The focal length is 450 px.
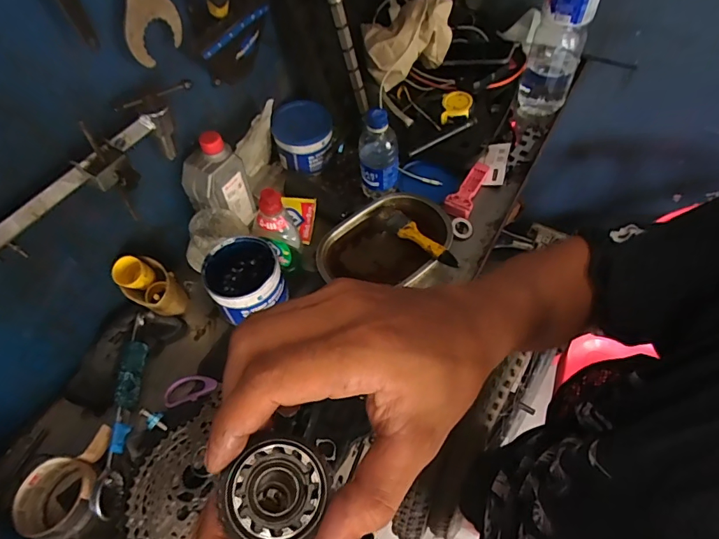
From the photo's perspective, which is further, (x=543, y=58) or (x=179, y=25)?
(x=543, y=58)

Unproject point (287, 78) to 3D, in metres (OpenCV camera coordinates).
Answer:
(-0.121, -0.321, 0.747)

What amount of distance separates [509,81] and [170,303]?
2.345 ft

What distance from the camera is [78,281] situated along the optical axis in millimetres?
576

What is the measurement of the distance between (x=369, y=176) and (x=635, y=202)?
800 mm

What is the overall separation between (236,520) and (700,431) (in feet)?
0.723

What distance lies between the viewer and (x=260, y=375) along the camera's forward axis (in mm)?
179

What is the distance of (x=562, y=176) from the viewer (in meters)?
1.119

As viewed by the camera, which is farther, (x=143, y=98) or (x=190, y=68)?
(x=190, y=68)

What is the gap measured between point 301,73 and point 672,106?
744 millimetres

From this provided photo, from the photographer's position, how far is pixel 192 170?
0.615m

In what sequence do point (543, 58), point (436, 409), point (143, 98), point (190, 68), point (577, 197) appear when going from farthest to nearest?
point (577, 197) → point (543, 58) → point (190, 68) → point (143, 98) → point (436, 409)

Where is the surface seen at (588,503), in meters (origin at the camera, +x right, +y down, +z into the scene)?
(0.153, 0.157, 0.299)

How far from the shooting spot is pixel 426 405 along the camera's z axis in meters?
0.199

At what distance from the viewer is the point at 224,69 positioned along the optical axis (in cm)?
61.0

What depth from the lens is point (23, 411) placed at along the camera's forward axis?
58.3 centimetres

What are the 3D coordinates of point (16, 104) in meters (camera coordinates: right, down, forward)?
(-0.338, -0.163, 0.439)

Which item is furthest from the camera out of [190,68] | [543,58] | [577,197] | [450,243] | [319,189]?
[577,197]

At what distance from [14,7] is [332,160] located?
1.634ft

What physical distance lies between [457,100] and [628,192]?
1.986ft

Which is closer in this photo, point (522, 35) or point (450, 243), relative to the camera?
point (450, 243)

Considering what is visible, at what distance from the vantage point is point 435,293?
24.5cm

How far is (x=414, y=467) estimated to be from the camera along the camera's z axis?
7.69 inches
